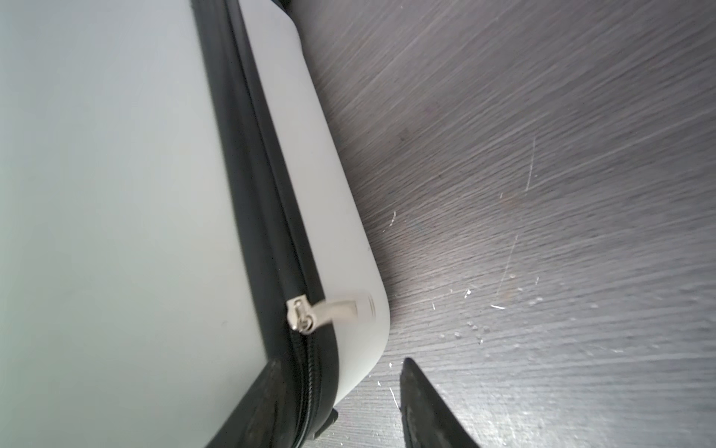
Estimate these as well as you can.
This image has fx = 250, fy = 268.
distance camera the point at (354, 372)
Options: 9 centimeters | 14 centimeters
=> 14 centimeters
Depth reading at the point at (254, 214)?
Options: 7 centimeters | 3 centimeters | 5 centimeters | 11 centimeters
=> 11 centimeters
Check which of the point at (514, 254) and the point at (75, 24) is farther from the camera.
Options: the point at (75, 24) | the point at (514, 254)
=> the point at (514, 254)
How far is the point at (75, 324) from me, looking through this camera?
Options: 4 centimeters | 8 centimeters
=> 8 centimeters
